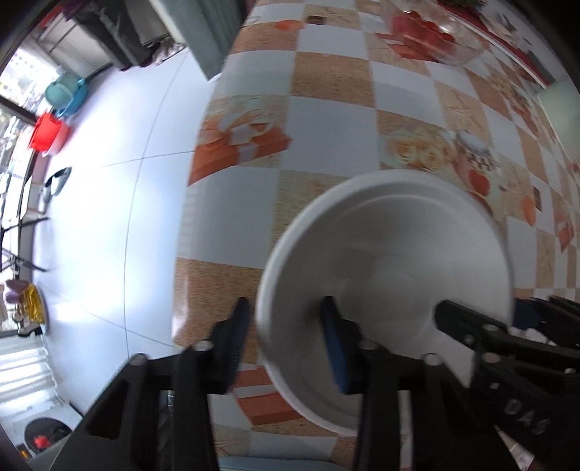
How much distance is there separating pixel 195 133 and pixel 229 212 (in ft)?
2.780

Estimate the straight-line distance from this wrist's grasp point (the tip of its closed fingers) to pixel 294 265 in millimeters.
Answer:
41

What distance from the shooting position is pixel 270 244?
0.134 m

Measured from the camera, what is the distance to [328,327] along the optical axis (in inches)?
3.71

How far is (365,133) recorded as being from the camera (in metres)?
0.135

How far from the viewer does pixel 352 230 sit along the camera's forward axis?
10.9cm

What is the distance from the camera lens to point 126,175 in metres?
0.795

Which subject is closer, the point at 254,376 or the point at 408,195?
the point at 408,195

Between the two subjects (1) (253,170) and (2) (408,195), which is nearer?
(2) (408,195)

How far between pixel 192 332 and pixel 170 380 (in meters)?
0.069

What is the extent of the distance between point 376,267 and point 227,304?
94mm

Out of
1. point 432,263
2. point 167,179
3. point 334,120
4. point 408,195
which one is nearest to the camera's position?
point 408,195

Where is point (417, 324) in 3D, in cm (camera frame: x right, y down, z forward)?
(8.7, 5.1, 12.2)

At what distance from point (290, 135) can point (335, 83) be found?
0.066 meters

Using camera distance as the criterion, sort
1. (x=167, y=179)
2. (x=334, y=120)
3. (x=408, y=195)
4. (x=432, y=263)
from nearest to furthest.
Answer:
(x=408, y=195) → (x=432, y=263) → (x=334, y=120) → (x=167, y=179)

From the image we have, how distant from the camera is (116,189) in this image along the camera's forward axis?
0.793 meters

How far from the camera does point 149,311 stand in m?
0.731

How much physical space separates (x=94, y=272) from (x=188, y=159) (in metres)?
0.706

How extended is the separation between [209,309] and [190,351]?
0.059m

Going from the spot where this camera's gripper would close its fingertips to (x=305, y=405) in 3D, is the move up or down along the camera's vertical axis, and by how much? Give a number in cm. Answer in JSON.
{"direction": "down", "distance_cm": 4.0}

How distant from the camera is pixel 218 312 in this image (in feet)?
0.435

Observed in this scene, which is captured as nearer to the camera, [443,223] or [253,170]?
[443,223]

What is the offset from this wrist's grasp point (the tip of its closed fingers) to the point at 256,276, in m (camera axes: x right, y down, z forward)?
(-0.017, -0.016, 0.002)

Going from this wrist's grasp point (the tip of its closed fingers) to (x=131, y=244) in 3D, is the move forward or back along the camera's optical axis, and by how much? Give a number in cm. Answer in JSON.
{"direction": "forward", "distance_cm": 63.0}

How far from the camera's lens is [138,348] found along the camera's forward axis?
0.725 metres

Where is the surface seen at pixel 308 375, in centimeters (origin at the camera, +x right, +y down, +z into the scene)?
(1.2, 6.5, 9.9)

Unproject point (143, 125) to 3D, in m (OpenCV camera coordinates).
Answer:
(-0.700, -0.593, 0.817)
